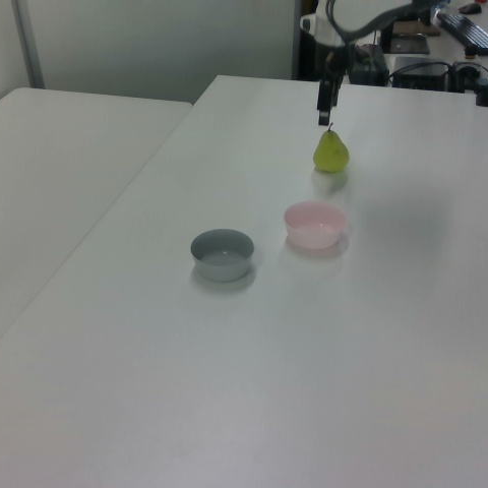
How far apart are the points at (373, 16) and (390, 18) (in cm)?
2.8
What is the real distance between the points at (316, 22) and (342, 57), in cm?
8.3
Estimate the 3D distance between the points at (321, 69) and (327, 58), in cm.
2.8
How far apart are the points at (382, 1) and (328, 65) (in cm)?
22.7
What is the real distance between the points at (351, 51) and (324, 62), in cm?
5.4
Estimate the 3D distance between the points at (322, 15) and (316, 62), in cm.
9.9
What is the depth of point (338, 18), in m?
1.055
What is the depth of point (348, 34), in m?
1.065
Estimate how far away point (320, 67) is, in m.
1.237
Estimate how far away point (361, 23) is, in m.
1.036
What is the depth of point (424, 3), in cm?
97.2
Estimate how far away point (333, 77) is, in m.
1.238
